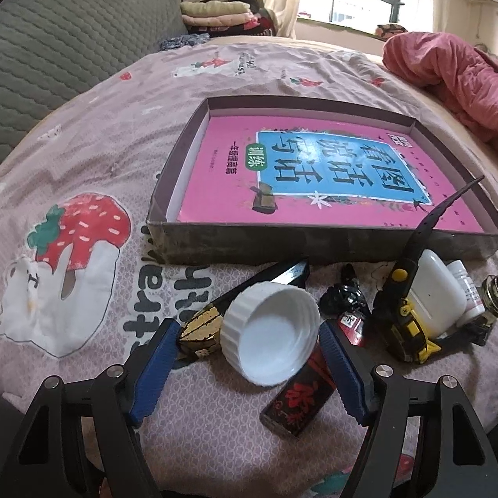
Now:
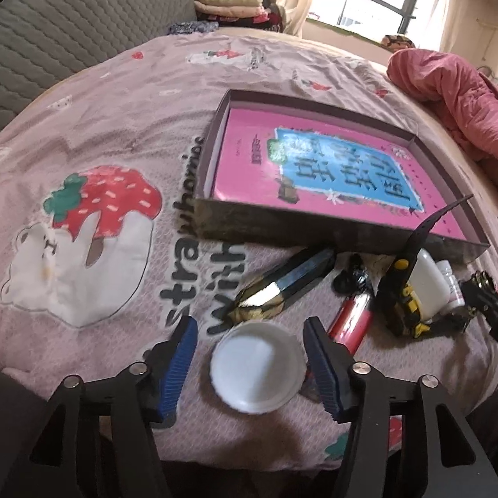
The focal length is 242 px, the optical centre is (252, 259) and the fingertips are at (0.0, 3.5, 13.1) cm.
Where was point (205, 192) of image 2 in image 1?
[167, 214]
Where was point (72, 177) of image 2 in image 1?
[53, 210]
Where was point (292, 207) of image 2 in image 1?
[265, 218]
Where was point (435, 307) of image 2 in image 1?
[449, 319]
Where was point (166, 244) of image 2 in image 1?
[130, 273]
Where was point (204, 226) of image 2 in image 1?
[166, 250]
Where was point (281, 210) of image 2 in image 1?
[248, 225]
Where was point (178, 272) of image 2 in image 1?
[141, 302]
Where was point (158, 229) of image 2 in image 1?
[123, 258]
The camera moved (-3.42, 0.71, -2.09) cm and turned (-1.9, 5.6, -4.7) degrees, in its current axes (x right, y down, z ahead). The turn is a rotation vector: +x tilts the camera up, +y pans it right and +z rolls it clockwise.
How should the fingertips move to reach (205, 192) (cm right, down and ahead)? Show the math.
Same point in image 1: (167, 214)
Lens distortion: small
Without the rotation = (167, 214) rotated by (1.9, -5.6, 4.7) degrees = (143, 196)
Parallax in x = 143 - 205 = -62 px
Pixels from centre = 143 - 252 = -109 px
Depth = (focal length · move right - pixels from centre · move ahead) / parallax = (242 · (-3.42) - (-109) · (-2.09)) / (-62) = (-827.64 - 227.81) / (-62) = -1055.45 / (-62) = 17.0 cm
Right of the camera ≈ -3.5 cm
Down from the camera ≈ -4.9 cm
Offset = (right, down, depth) - fingertips = (-3.5, -4.9, 17.0) - (0.0, 3.5, 13.1) = (-3.5, -8.4, 3.9) cm
Would the fingertips close on that exact spot? no
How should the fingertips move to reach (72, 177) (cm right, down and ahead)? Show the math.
Same point in image 1: (53, 210)
Lens distortion: too large to triangulate
Depth by eye ≈ 17.0 cm
Right of the camera ≈ -16.8 cm
Down from the camera ≈ -7.6 cm
Offset = (right, down, depth) - fingertips = (-16.8, -7.6, 17.0) - (0.0, 3.5, 13.1) = (-16.8, -11.1, 3.9) cm
Would the fingertips close on that exact spot? no
